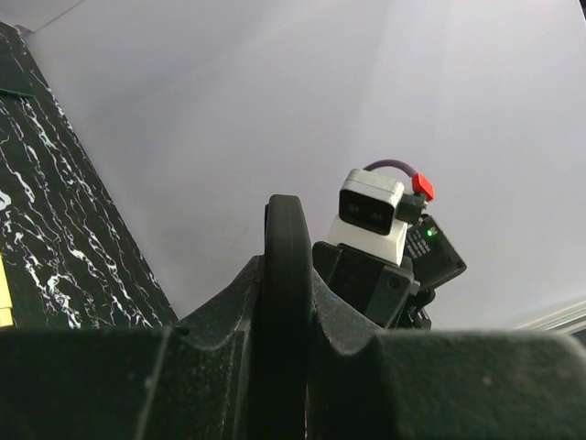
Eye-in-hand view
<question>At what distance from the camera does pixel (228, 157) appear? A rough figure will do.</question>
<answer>approx. 75 cm</answer>
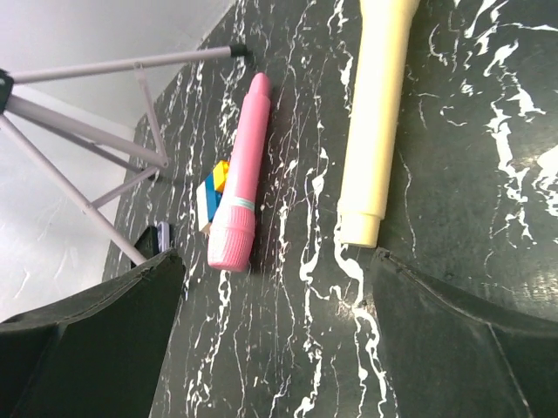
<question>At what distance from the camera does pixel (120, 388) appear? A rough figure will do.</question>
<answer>approx. 9 cm</answer>
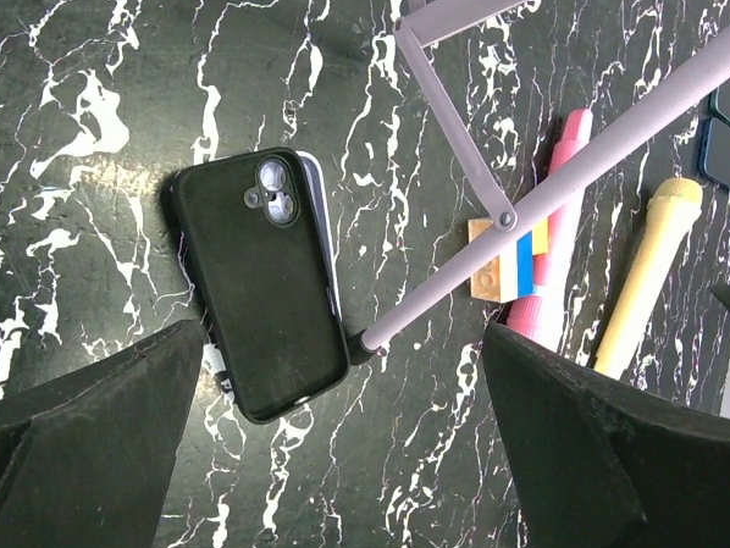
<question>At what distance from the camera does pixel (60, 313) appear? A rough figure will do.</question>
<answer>approx. 23 cm</answer>
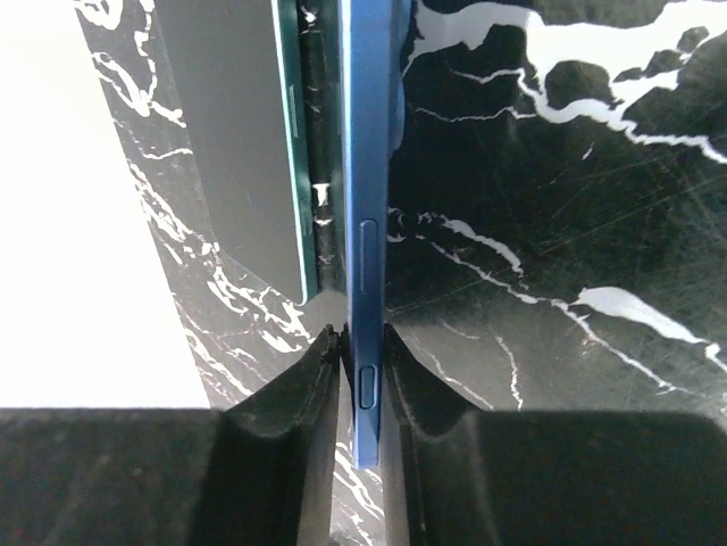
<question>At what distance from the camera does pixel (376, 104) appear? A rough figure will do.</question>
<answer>approx. 7 cm</answer>
